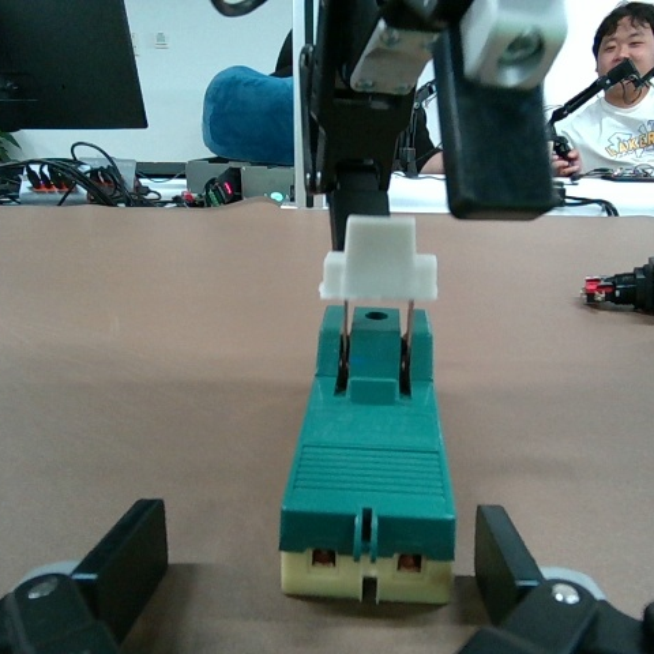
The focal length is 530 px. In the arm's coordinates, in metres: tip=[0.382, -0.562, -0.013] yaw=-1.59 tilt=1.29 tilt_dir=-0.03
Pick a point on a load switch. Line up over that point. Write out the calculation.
Load switch: at (369, 472)
Going straight down, the gripper lands at: (321, 532)
Offset right in the image ≈ 0.013 m
Offset up in the image ≈ -0.013 m (measured parallel to the ground, though from here the point appears above the landing spot)
Image right, in the arm's axes = (cos(yaw), sin(yaw)) = (cos(-1.59), sin(-1.59)) = (-0.019, -1.000)
Image up, in the arm's axes = (-sin(yaw), cos(yaw)) = (1.000, -0.019)
Move = offset right × image right + offset up × image up = 0.013 × (-0.019, -1.000) + (-0.013) × (1.000, -0.019) = (-0.013, -0.013) m
Goal = tip + move = (0.382, -0.562) + (-0.013, -0.013) = (0.369, -0.575) m
Distance to move = √((-0.013)² + (-0.013)²) = 0.018 m
Lined up before the move (within 0.02 m)? 0.018 < 0.02, so yes
